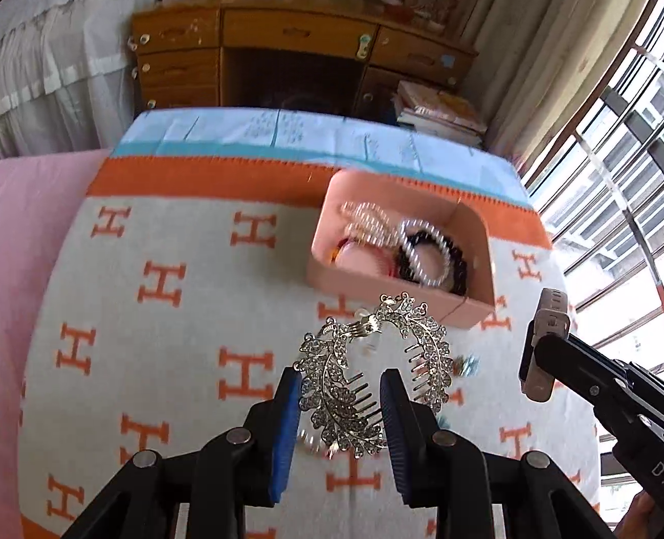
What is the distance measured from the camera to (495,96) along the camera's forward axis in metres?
0.784

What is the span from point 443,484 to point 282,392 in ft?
0.200

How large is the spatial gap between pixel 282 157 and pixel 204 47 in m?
0.837

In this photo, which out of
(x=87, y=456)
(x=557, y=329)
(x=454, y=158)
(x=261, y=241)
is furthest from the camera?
(x=454, y=158)

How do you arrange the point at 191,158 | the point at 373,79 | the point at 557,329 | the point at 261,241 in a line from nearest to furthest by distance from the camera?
the point at 557,329, the point at 261,241, the point at 191,158, the point at 373,79

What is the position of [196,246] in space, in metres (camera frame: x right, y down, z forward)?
(-0.134, -0.025, 0.292)

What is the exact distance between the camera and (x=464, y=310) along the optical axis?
271mm

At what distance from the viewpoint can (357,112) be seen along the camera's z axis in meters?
1.057

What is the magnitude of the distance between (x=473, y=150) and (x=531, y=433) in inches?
18.01

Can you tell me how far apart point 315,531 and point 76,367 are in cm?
25.1

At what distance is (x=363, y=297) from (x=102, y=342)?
250 millimetres

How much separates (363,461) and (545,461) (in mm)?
194

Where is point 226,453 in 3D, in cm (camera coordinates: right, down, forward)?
(-2.8, 4.7, 6.8)

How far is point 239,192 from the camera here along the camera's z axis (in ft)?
1.108

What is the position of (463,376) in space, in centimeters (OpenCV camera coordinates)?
(12.6, 10.0, 27.0)

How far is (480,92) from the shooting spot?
0.849m

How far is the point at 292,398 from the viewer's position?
0.325 ft

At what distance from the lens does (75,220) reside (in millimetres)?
282

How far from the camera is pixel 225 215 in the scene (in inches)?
12.49

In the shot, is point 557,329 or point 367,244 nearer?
point 557,329

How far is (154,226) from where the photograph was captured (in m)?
0.295

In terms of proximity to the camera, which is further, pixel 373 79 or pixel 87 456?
pixel 373 79

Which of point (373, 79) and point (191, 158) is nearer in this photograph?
point (191, 158)
